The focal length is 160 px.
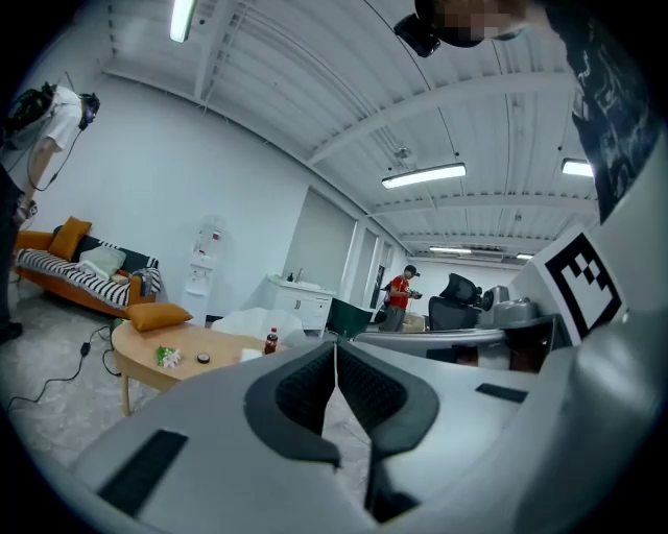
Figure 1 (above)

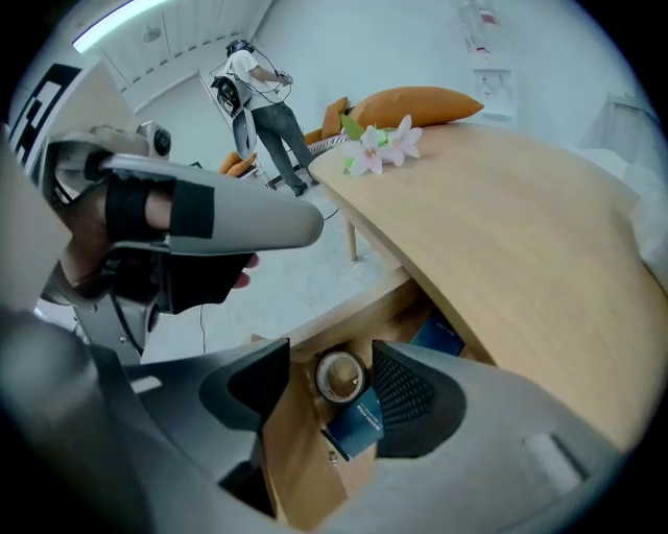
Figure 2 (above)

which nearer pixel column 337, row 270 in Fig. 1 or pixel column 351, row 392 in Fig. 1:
Pixel column 351, row 392 in Fig. 1
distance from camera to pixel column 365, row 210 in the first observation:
3.63 m
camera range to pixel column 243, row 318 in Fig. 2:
0.70 m
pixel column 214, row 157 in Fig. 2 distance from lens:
2.02 m
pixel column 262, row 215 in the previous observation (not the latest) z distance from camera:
2.08 m
